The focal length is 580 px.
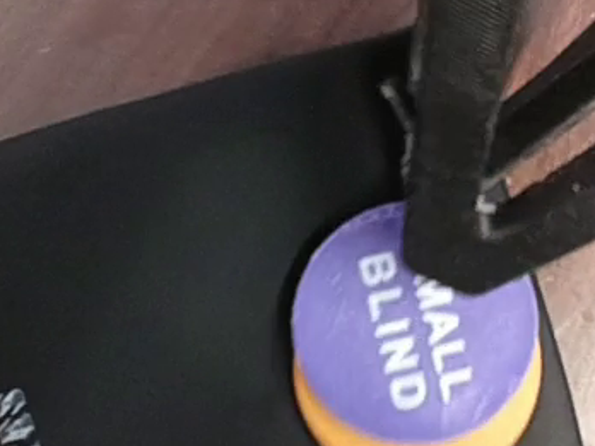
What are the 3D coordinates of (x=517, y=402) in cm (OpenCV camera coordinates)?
(4.1, 3.4, 10.0)

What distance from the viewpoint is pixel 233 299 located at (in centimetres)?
11.6

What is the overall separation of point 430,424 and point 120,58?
0.114m

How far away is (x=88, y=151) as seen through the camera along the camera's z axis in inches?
5.01

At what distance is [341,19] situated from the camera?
0.139 meters

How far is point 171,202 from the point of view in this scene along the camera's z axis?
12.2 centimetres

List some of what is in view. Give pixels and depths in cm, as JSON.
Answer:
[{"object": "purple disc", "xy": [419, 340], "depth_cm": 10.3}]

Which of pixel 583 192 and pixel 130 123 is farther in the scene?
pixel 130 123

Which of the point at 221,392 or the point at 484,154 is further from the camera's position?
the point at 221,392

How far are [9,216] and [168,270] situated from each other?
43mm

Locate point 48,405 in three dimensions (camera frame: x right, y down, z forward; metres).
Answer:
(-0.055, 0.038, 0.113)

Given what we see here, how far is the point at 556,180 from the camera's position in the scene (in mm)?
78

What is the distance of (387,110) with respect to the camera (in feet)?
0.404

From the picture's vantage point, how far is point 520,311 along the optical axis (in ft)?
0.335

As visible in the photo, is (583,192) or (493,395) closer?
(583,192)

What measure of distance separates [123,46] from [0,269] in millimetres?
63

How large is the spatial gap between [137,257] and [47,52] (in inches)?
2.70

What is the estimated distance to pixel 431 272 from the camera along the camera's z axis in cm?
9.2
